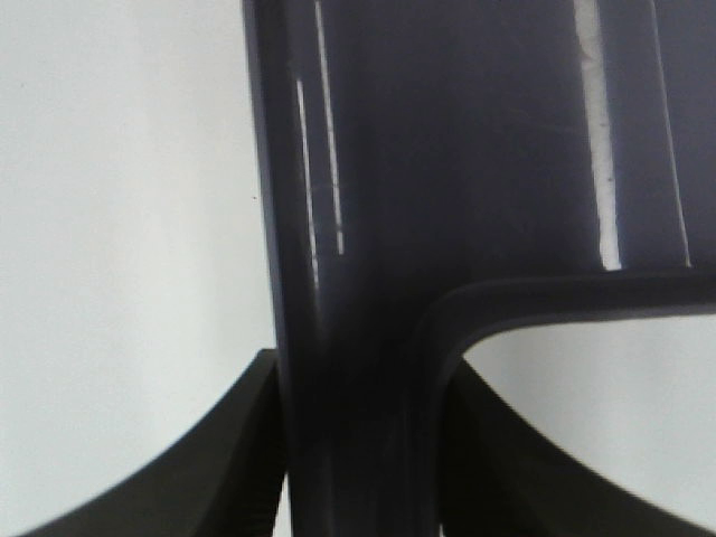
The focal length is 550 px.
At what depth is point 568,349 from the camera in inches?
8.18

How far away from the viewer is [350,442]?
0.105m

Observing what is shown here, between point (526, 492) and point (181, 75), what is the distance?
0.188 metres

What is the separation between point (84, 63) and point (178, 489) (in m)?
0.188

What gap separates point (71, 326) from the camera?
21.8 cm

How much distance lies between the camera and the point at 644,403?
208 mm

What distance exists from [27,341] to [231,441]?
17.8 cm

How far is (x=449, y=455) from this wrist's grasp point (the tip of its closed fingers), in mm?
27

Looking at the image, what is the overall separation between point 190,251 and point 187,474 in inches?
5.86

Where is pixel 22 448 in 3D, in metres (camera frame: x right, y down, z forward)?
(-0.134, 0.082, 0.224)

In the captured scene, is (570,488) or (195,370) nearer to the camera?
(570,488)

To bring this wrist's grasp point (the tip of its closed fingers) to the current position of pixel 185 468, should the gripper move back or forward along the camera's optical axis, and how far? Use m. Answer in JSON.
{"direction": "back", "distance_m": 0.047}

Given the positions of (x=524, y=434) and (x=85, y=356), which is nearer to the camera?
(x=524, y=434)

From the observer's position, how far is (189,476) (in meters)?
0.072

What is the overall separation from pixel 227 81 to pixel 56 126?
0.068 meters

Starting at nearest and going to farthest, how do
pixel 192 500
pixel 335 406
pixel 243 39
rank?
pixel 192 500 → pixel 335 406 → pixel 243 39

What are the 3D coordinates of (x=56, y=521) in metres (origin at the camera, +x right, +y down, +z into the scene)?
(-0.033, 0.031, 0.062)

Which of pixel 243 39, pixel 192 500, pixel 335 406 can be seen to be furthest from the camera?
pixel 243 39

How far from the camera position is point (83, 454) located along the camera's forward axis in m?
0.223

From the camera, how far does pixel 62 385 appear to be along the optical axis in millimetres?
221

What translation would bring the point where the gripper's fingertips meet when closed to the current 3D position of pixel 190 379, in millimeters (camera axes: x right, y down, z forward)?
(-65, 21, 97)

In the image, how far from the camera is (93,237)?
0.704 ft

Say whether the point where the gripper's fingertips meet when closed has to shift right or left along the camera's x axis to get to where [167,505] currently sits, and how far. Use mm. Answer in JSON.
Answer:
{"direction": "left", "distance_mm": 22}

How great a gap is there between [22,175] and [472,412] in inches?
7.85

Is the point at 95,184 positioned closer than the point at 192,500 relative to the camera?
No

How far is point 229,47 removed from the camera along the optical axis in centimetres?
20.5

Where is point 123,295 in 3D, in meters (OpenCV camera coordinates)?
(-0.090, 0.020, 0.216)
